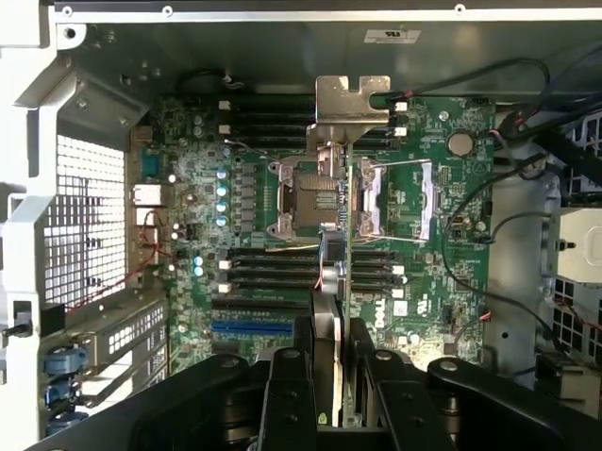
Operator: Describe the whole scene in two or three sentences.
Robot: The camera looks down into an open metal computer case with a green circuit board inside. Black gripper fingers at the bottom hold an upright expansion card with a metal bracket over the board. Black cables run along the right side, and perforated metal panels are visible at the left.
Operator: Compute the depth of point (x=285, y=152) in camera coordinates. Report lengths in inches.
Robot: 12.8 inches
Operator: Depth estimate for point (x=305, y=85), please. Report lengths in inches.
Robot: 12.1 inches
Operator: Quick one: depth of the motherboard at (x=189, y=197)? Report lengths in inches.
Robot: 12.7 inches
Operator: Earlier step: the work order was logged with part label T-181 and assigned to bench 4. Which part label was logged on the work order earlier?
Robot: The part label logged was T-181.
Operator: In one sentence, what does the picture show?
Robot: A black gripper is holding a computer card above the motherboard of an open desktop computer.
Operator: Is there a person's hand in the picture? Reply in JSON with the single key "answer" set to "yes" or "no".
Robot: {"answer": "no"}
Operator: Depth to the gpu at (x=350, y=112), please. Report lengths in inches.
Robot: 4.9 inches
